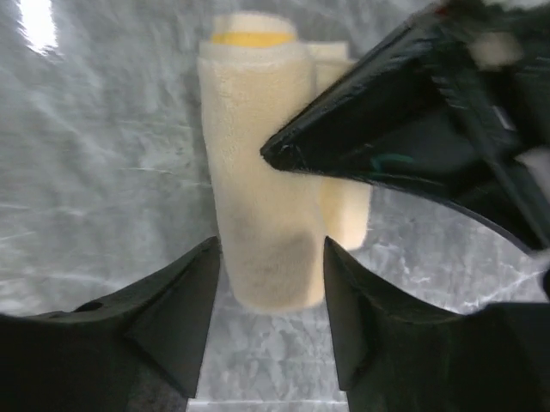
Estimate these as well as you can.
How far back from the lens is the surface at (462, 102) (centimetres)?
10.7

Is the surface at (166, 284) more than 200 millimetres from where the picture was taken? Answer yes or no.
no

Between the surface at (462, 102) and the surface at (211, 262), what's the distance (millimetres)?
104

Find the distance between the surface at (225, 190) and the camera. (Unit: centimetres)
16.0

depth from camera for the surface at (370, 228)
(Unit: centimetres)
23.4

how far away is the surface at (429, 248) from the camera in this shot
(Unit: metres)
0.261

